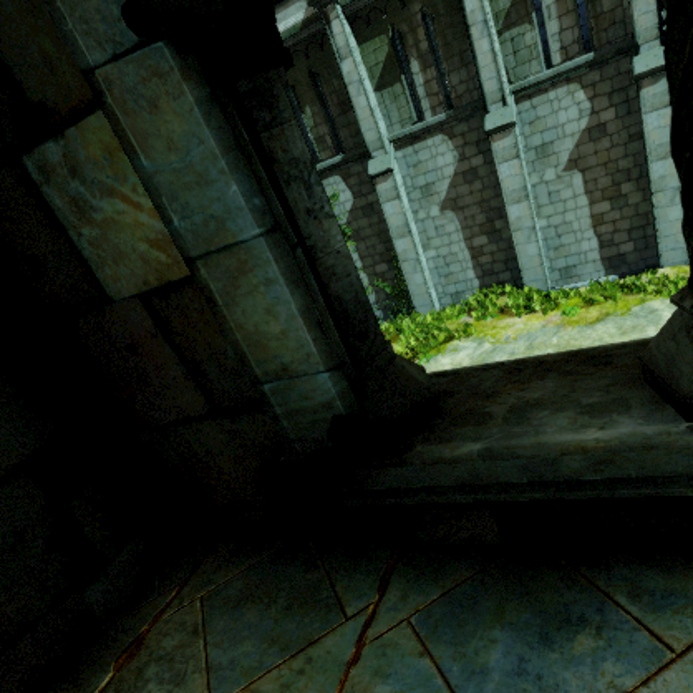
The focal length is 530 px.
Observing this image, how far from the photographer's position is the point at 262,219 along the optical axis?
1318mm

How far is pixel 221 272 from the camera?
145 cm

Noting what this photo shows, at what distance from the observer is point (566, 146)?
14887 millimetres

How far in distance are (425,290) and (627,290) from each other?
6.35 m

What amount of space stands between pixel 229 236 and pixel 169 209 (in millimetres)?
171

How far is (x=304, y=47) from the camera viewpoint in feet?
55.2

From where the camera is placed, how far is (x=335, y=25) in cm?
1582

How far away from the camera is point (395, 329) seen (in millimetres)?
17210

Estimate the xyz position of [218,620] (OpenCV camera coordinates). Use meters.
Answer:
(-0.43, 0.93, 1.73)

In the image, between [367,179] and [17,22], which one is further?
[367,179]

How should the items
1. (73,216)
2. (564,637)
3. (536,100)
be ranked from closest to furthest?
(564,637), (73,216), (536,100)

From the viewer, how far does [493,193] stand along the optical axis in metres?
16.2

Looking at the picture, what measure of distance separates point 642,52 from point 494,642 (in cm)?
1569

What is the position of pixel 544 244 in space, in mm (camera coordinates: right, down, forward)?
(5999, -2981, 16043)

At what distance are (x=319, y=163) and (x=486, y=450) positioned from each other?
725 inches

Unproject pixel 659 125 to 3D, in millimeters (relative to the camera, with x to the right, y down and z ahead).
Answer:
(7743, -5372, 13336)

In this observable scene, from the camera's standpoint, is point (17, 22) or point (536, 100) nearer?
point (17, 22)

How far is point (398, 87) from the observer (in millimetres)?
16239

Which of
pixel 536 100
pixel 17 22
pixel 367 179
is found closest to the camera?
pixel 17 22

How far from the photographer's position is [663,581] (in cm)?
121

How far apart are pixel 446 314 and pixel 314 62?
27.4 feet

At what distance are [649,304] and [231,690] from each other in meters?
13.8

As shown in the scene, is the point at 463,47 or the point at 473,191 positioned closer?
the point at 463,47
